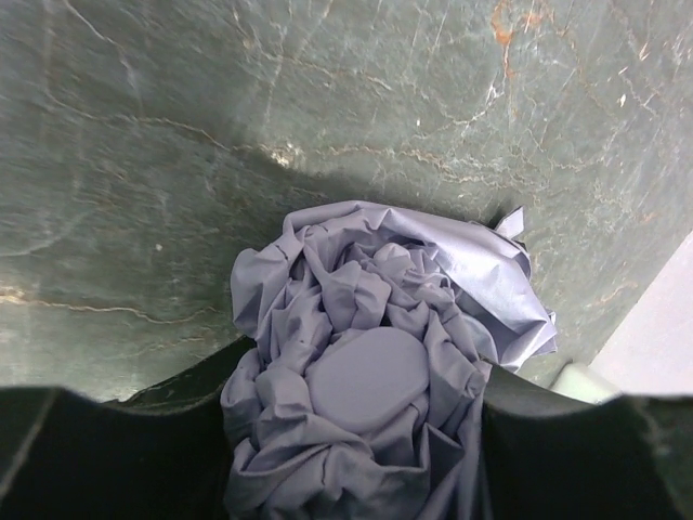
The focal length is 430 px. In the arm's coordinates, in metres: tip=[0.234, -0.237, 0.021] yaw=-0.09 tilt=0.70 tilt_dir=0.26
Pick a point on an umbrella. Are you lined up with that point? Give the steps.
Umbrella: pixel (374, 358)
Spot straight below the gripper: (321, 294)
Offset right in the image ≈ -0.024 m (measured parallel to the ground, though from here the point appears right of the landing spot)
Offset up in the image ≈ 0.034 m (measured parallel to the ground, though from here the point appears below the landing spot)
Image right, in the arm's axes = (cos(yaw), sin(yaw)) = (cos(-0.09), sin(-0.09)) = (0.996, -0.090)
Image up, in the arm's axes = (-sin(yaw), cos(yaw)) = (0.090, 0.996)
Move = offset right × image right + offset up × image up = -0.024 × (0.996, -0.090) + 0.034 × (0.090, 0.996) = (-0.021, 0.036) m
Target = tip + move = (0.234, -0.237) + (-0.021, 0.036) = (0.213, -0.201) m
Length of the move = √((-0.021)² + 0.036²) = 0.042 m
Lined up (within 0.02 m)? 0.042 ≥ 0.02, so no
